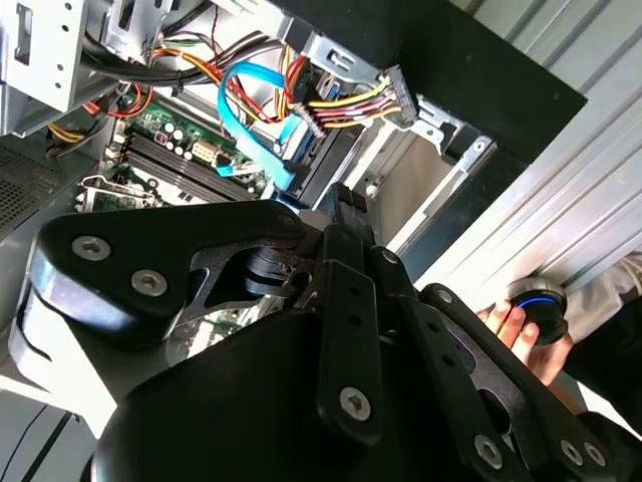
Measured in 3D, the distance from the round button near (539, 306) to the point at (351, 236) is 38 cm.
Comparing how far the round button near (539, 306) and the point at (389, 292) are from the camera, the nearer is the point at (389, 292).
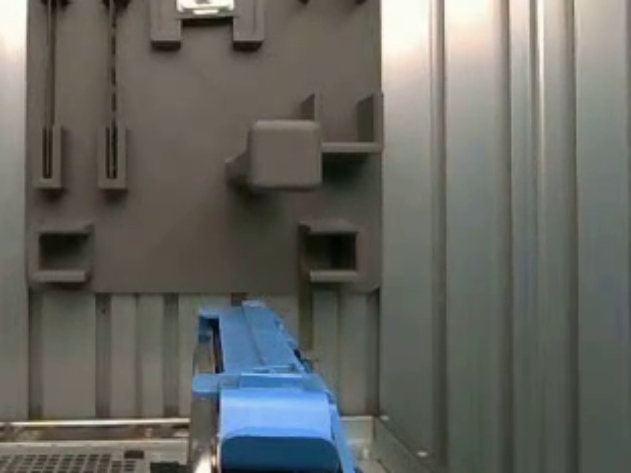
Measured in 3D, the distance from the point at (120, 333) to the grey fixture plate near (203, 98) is 15 cm.
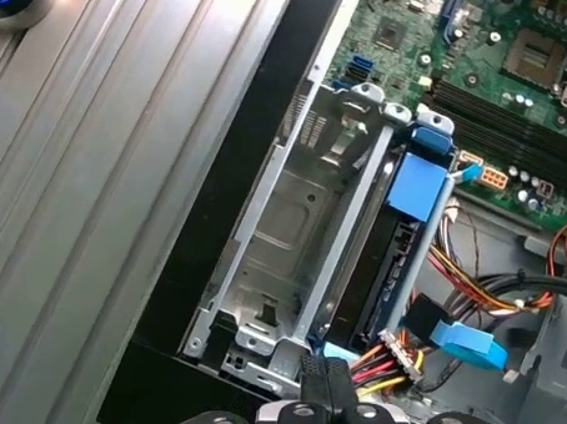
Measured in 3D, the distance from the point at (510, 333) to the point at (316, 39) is 28 cm.
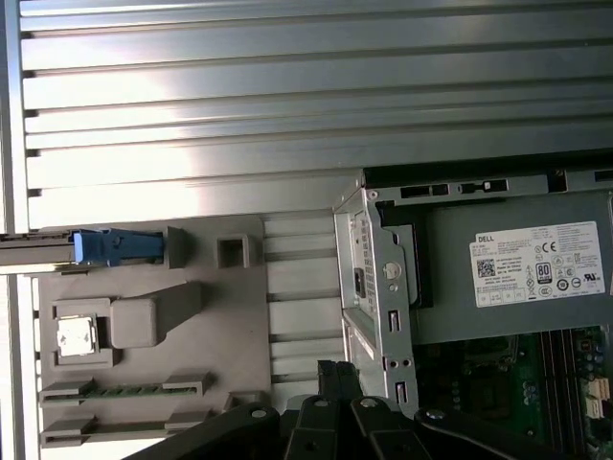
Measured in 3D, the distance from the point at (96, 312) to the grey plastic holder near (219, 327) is 12 cm.
